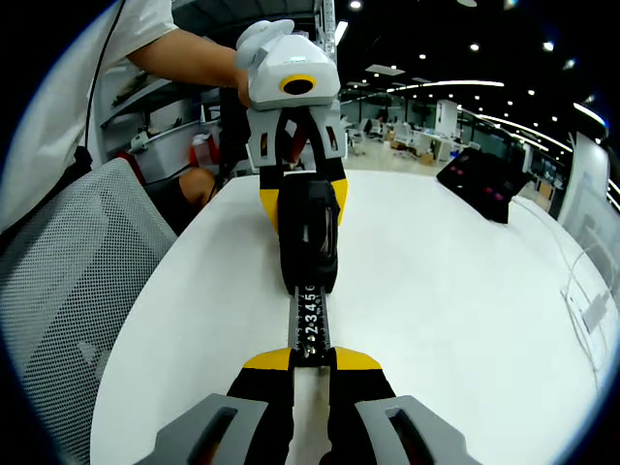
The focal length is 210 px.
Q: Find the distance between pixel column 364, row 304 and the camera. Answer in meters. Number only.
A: 0.16
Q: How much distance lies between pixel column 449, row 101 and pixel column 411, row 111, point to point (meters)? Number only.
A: 1.17
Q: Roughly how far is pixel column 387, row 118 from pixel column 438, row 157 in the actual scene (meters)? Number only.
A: 2.15
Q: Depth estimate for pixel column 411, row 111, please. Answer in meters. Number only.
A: 4.12
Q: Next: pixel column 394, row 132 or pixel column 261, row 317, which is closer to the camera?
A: pixel column 261, row 317
